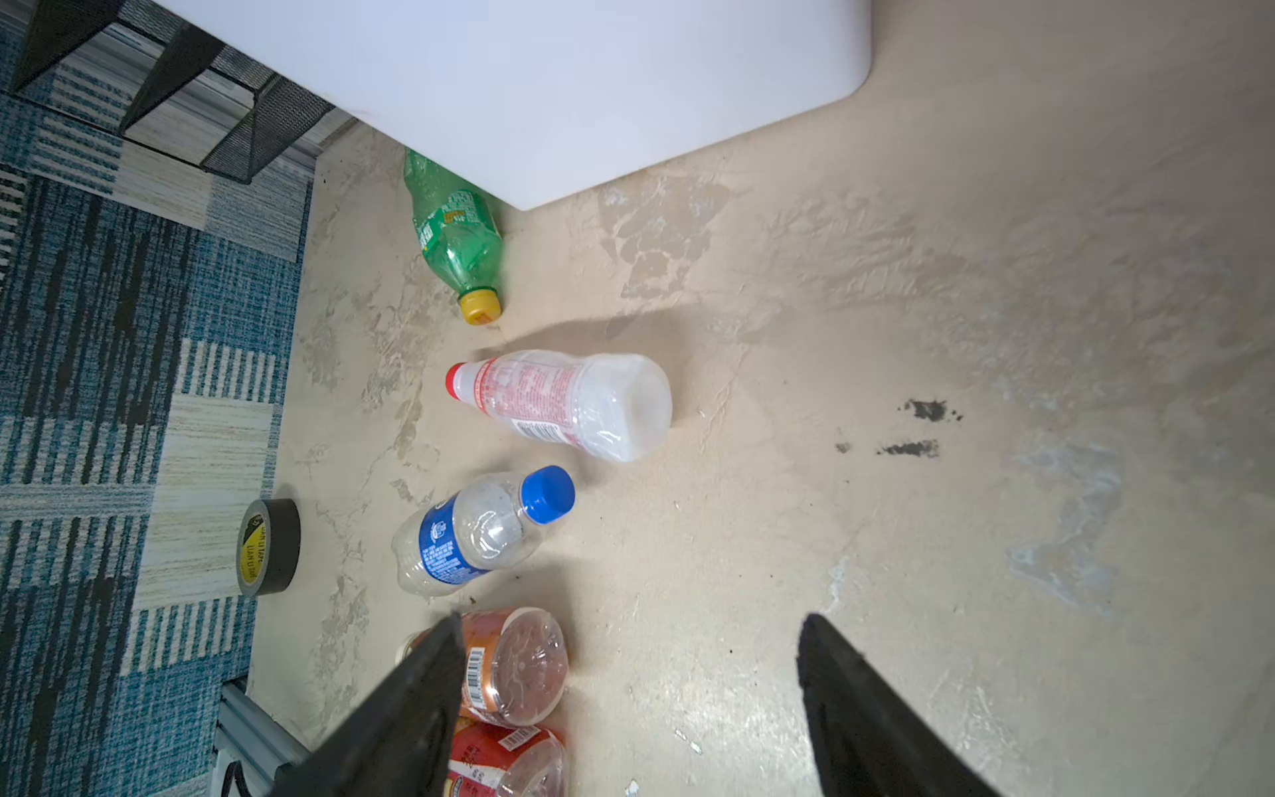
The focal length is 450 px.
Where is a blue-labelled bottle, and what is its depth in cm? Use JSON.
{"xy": [467, 538], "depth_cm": 27.9}
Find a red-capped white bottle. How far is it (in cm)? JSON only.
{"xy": [595, 402], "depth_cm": 22.9}
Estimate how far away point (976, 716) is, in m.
0.179
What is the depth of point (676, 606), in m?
0.256
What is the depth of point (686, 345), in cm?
27.5
